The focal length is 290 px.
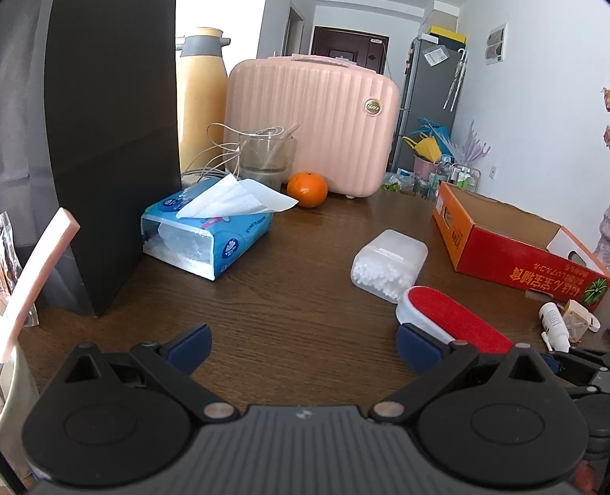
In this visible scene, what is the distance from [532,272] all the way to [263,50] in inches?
113.09

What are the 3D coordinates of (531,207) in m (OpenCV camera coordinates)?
(1.156, -0.211, 1.146)

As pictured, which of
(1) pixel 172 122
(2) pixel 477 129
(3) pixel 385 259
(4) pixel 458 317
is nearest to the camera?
(4) pixel 458 317

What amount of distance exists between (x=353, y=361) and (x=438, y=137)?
8.305 feet

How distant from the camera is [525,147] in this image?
1.233m

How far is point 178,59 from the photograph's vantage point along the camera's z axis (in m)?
0.448

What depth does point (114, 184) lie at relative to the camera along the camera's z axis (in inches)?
8.64

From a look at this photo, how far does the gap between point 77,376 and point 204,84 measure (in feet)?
1.783

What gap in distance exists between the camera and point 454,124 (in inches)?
99.15

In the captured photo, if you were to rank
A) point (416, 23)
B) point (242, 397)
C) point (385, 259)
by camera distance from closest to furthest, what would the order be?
1. point (242, 397)
2. point (385, 259)
3. point (416, 23)

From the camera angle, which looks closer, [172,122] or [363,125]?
[172,122]

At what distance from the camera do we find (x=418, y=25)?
326.3 centimetres

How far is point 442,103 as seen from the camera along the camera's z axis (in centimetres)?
249.4

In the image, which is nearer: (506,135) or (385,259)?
(385,259)

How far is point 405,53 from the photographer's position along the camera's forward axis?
3.581 metres

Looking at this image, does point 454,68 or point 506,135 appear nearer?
point 506,135

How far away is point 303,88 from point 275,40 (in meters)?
2.867

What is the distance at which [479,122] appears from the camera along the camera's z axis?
191.1 centimetres

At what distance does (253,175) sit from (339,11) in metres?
4.721

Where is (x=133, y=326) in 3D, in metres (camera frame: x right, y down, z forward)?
(-0.144, 0.066, 0.207)

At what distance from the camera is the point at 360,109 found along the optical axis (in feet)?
1.426

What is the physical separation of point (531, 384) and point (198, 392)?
0.090 metres

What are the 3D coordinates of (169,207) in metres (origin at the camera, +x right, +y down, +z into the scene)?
(-0.139, -0.041, 0.276)
